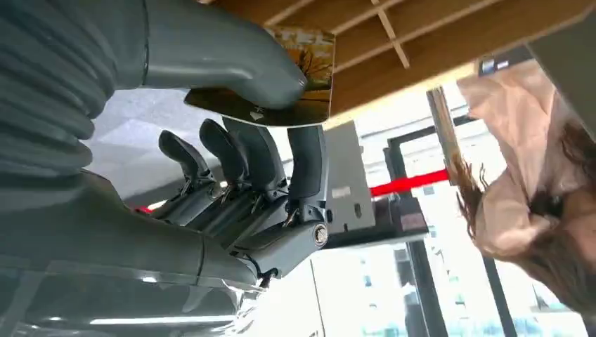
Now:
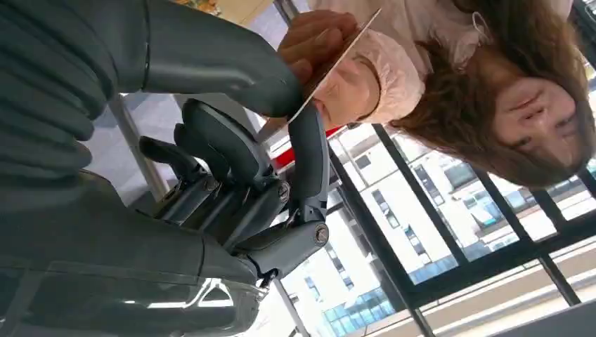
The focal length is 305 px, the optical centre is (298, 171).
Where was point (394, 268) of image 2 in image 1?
[431, 307]
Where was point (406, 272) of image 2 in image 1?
[442, 317]
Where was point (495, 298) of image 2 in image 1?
out of view
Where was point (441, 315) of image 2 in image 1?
out of view
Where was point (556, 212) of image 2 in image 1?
out of view
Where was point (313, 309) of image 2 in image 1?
[334, 315]
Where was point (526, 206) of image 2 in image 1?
out of view
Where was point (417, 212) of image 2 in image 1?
[471, 262]
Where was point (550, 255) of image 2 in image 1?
out of view
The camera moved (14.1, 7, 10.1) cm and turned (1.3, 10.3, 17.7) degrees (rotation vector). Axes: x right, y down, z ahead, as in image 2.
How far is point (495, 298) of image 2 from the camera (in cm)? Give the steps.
Match in image 1: out of view, so can't triangulate
Estimated depth ≈ 339.0 cm
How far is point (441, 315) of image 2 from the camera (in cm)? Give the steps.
Match in image 1: out of view, so can't triangulate
Estimated depth ≈ 357.9 cm
